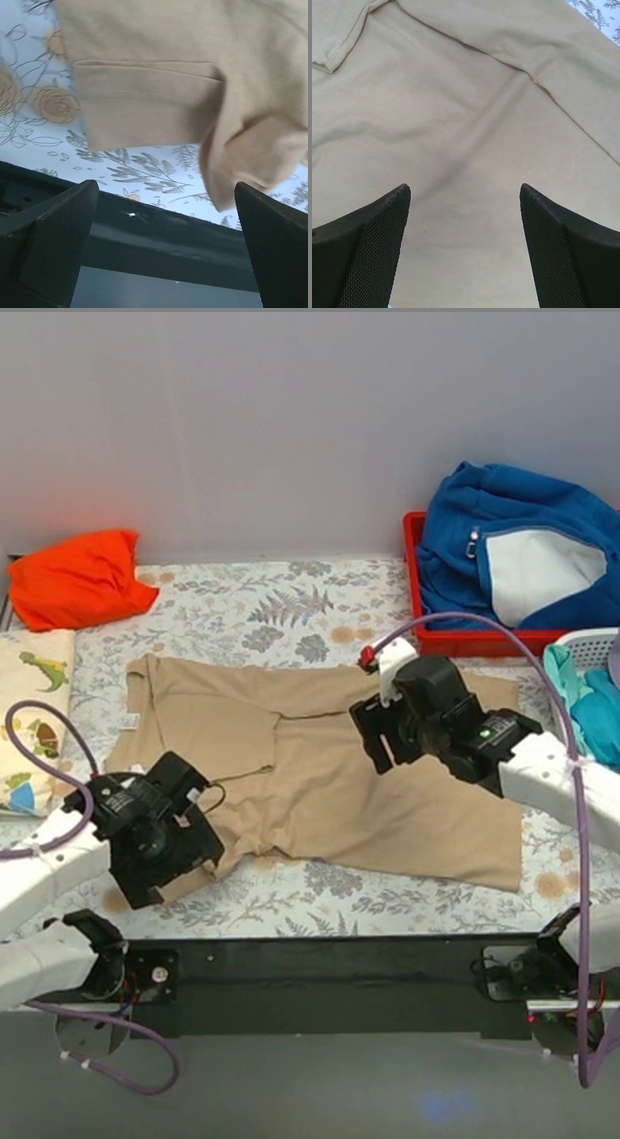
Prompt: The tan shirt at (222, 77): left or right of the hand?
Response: right

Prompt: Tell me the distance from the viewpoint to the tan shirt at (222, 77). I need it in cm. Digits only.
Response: 16.1

